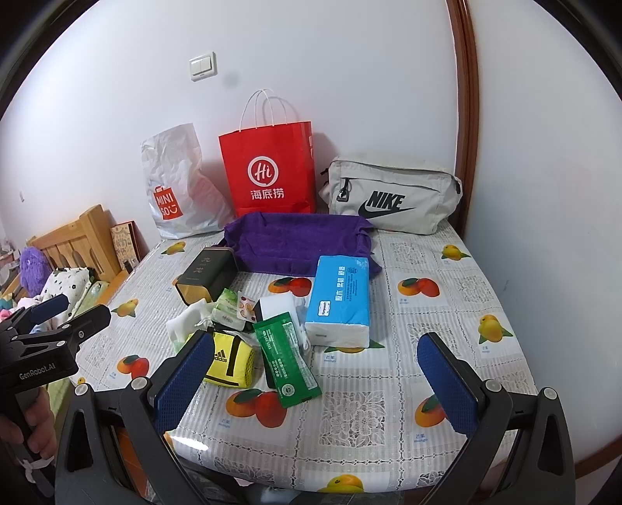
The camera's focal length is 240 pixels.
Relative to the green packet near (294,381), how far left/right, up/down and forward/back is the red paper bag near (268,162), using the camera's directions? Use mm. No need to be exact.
94mm to the left; 415mm up; 282mm forward
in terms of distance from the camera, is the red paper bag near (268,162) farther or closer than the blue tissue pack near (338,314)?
farther
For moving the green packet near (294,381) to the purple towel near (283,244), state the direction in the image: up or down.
up
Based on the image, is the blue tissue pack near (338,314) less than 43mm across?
no
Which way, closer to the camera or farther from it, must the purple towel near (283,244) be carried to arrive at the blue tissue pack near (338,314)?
closer
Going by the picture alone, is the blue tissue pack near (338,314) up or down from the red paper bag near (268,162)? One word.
down
